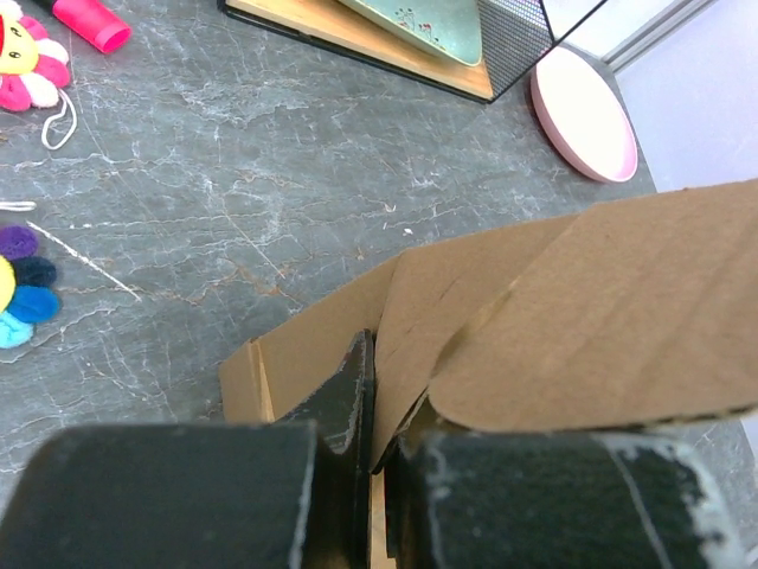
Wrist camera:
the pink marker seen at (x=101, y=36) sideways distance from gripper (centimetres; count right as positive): -17.3
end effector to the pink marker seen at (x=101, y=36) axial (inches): 8.6
